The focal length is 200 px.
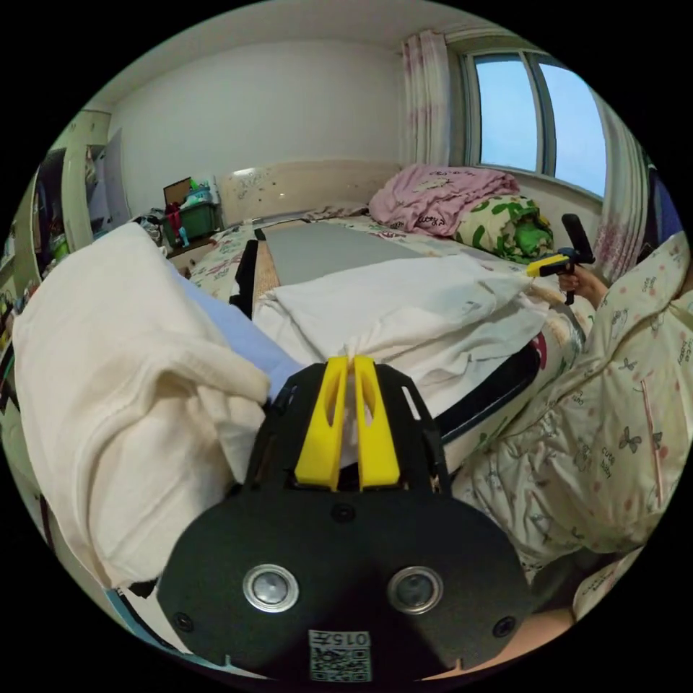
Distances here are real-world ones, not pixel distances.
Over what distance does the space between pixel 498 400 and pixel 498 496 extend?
0.879 ft

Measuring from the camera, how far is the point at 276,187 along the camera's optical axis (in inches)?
60.42

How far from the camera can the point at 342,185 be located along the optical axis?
1.732 metres

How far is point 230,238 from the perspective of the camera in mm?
1233

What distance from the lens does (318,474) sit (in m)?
0.061

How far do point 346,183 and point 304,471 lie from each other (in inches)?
98.46

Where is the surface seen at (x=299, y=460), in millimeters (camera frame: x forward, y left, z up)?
(65, 18, -38)

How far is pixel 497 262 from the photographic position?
61.4 cm

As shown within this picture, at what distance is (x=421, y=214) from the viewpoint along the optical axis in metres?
0.877

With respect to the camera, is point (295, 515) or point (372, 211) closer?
point (295, 515)

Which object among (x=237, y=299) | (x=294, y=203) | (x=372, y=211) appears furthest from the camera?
(x=294, y=203)

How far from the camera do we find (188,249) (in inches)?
48.38

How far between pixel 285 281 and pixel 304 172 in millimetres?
1988

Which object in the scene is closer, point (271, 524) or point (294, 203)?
point (271, 524)

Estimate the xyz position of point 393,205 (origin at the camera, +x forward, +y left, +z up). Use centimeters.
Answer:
(103.3, -27.6, 90.6)

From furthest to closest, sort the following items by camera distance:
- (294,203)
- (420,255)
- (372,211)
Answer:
(294,203)
(372,211)
(420,255)

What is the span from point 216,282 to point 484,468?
853 millimetres

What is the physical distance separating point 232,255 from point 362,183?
6.035 ft

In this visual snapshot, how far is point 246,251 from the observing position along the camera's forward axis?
710 millimetres

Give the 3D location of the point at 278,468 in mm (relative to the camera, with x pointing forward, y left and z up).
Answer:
(62, 25, -40)

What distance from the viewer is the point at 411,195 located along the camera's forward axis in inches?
37.35

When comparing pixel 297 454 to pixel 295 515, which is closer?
pixel 295 515

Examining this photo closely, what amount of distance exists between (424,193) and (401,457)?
4.303 ft
